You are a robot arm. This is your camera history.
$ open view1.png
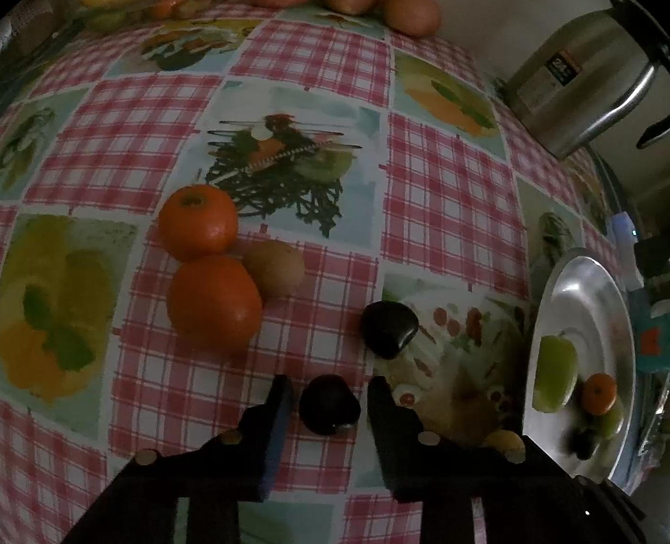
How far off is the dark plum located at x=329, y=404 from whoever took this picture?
11 cm

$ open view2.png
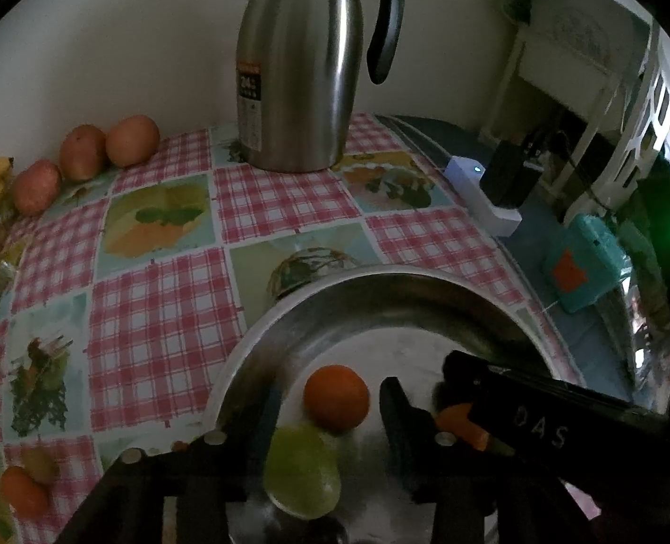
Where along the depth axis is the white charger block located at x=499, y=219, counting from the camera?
27 cm

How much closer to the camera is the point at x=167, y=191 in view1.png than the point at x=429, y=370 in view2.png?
4 cm

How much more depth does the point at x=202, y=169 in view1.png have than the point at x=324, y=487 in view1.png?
3 cm

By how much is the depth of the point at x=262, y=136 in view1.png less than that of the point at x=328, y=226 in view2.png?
9 cm

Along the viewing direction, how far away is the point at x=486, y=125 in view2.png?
50 cm

